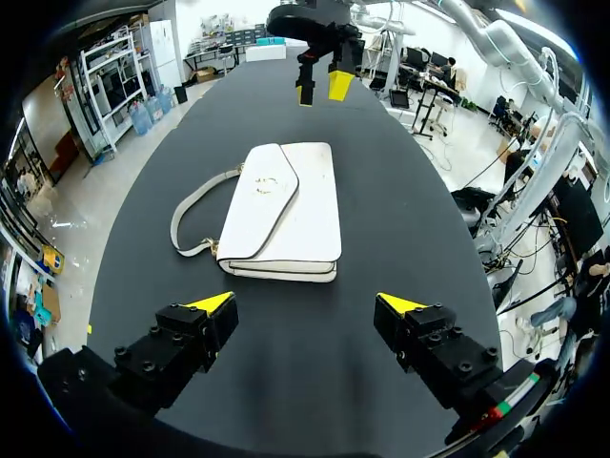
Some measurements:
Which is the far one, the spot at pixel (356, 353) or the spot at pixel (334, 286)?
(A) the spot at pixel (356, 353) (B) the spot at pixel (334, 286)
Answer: B
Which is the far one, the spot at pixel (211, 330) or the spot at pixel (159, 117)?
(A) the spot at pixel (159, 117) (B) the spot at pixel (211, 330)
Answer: A
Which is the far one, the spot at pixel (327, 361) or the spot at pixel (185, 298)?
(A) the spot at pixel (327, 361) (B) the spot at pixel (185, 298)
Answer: B
